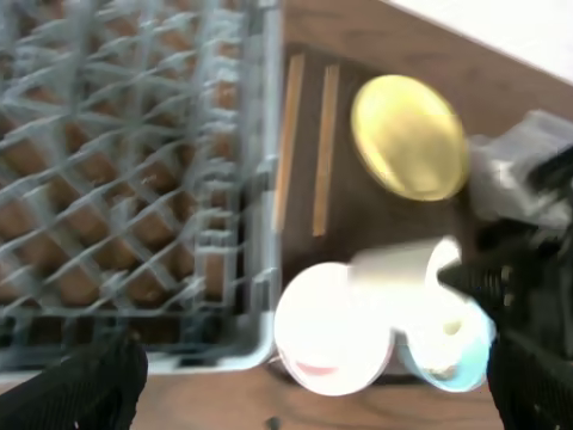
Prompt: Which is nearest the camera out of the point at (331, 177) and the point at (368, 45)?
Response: Should be the point at (331, 177).

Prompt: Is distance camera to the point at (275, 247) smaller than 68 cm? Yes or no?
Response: yes

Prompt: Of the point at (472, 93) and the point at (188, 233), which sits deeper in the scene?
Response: the point at (472, 93)

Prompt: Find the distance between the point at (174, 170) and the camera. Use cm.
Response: 38.2 cm, roughly.

